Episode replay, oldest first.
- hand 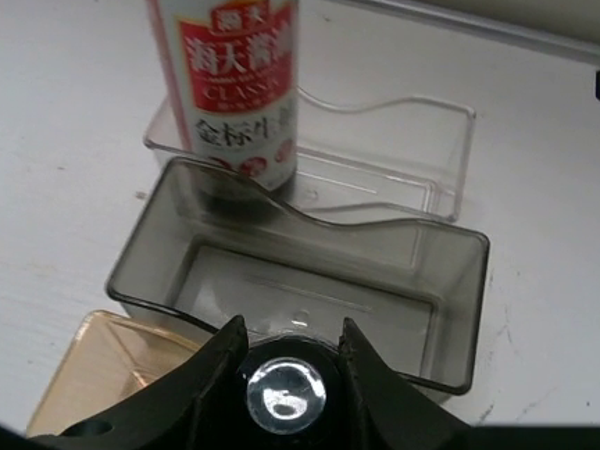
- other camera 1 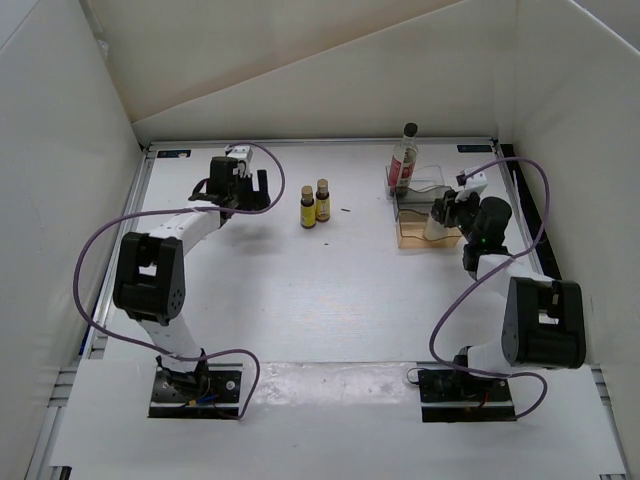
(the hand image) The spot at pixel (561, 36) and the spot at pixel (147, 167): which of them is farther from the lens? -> The spot at pixel (561, 36)
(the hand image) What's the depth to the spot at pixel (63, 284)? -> 30.5 centimeters
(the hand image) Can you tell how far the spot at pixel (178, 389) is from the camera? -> 9.3 centimeters
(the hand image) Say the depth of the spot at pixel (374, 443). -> 6.6 centimeters
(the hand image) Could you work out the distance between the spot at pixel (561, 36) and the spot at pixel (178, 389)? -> 47.4 centimeters
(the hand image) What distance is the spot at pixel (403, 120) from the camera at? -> 38.1 centimeters
